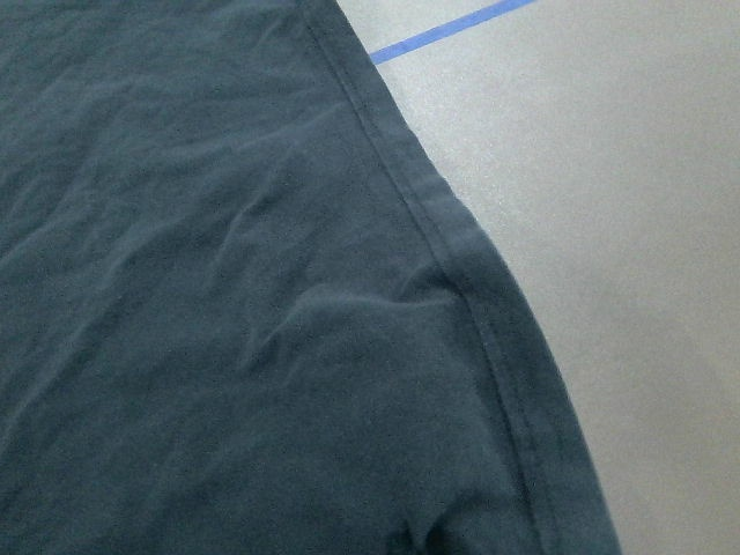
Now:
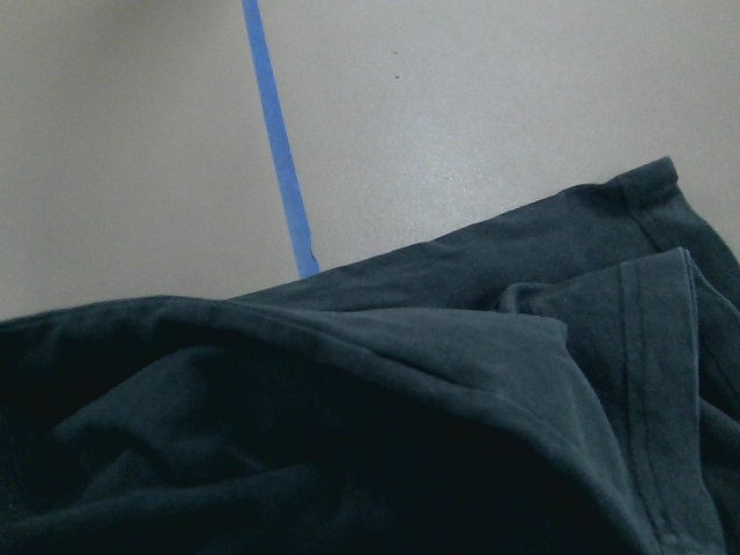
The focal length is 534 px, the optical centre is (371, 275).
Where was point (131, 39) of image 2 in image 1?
out of view
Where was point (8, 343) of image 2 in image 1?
out of view
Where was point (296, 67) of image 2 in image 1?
out of view
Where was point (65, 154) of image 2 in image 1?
out of view
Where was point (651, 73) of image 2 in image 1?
out of view
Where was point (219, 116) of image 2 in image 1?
out of view
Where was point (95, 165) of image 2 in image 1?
out of view
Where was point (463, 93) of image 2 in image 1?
out of view
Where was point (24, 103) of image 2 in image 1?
out of view
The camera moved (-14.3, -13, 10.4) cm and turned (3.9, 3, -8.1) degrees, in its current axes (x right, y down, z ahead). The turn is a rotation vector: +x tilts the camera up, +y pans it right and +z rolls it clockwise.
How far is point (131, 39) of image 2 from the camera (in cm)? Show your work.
Same point in image 1: out of view, so can't triangulate
Estimated depth ≈ 33.8 cm
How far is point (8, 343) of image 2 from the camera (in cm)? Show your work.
Same point in image 1: out of view, so can't triangulate
Estimated depth ≈ 21.0 cm
